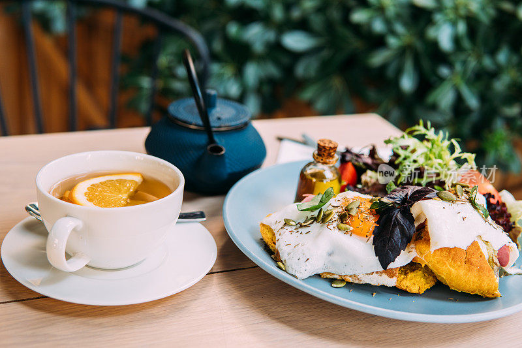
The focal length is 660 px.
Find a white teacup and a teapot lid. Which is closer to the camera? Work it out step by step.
White teacup: at (106, 222), depth ≈ 42.3 cm
Teapot lid: at (215, 110), depth ≈ 61.0 cm
Comparison: 42.3 < 61.0
Closer to the camera: white teacup
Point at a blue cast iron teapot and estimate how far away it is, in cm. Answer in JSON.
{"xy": [207, 139], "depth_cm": 57.9}
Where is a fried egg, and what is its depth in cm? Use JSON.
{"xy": [359, 240], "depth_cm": 45.9}
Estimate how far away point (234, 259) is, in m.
0.51
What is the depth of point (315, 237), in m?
0.47
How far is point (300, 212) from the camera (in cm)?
49.1
